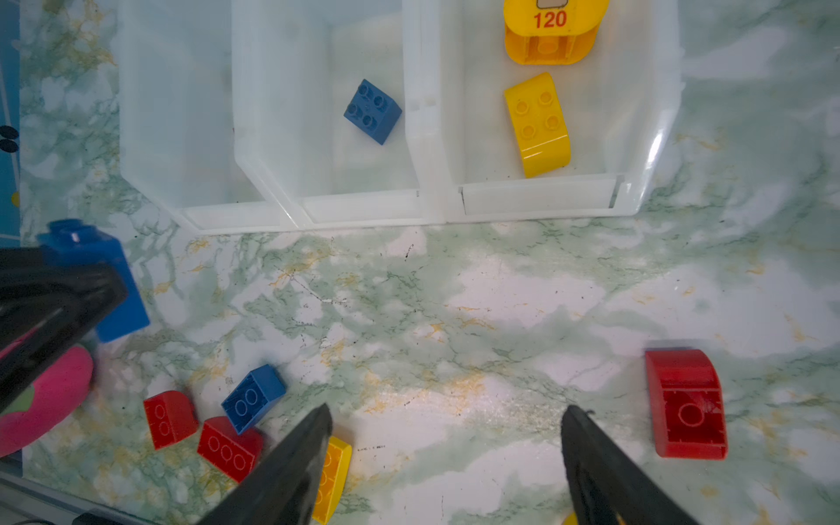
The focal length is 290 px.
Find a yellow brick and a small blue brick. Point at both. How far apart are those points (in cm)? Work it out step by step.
Yellow brick: at (535, 110), depth ≈ 20.0 cm
Small blue brick: at (374, 112), depth ≈ 23.1 cm
Difference in the image plane ≈ 11.6 cm
Depth difference = 23.1 - 20.0 = 3.1 cm
Total distance = √(difference in the image plane² + depth difference²) = √(11.6² + 3.1²) = 12.0 cm
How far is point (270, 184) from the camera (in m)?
0.20
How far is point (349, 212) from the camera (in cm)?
21.7
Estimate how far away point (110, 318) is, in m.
0.12
